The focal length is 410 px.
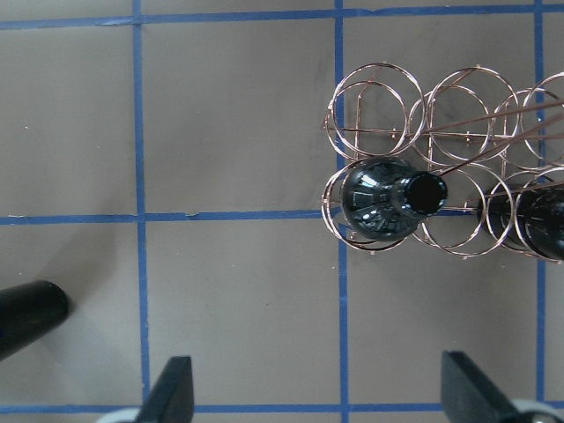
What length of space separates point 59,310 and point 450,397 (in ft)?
1.563

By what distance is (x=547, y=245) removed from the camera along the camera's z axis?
346 millimetres

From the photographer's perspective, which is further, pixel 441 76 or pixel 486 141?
pixel 441 76

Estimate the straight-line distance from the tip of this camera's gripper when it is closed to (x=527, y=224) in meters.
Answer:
0.297

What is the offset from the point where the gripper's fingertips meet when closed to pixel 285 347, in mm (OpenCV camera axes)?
(-13, 109, 337)

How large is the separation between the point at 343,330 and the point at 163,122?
0.333 metres

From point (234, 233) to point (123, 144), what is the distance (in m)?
0.172

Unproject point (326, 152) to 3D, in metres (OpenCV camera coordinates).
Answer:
(0.047, -0.068, 0.487)

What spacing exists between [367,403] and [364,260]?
0.574 ft

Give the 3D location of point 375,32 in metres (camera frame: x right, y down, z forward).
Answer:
(0.105, -0.209, 0.481)

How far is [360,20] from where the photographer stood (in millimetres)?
481

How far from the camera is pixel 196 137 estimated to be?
490mm

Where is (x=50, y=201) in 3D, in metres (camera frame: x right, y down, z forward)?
(-0.289, -0.009, 0.497)

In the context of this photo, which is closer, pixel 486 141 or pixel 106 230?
pixel 486 141

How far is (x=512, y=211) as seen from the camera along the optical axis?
376 mm

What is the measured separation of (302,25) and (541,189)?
31.4cm

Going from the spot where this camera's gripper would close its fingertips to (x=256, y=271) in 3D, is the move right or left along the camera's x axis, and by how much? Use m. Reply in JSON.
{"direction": "left", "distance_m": 0.049}

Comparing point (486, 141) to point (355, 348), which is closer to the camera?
point (486, 141)

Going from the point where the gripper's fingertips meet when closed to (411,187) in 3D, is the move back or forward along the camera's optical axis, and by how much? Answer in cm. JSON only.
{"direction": "forward", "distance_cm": 7.5}

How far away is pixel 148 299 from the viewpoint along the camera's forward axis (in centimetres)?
49.8

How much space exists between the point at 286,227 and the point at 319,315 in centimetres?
11.4

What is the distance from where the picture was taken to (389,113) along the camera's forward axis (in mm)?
484

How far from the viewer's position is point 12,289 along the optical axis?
44.3 cm

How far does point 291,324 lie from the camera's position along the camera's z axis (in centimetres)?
49.5

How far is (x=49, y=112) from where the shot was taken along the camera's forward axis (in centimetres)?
49.3
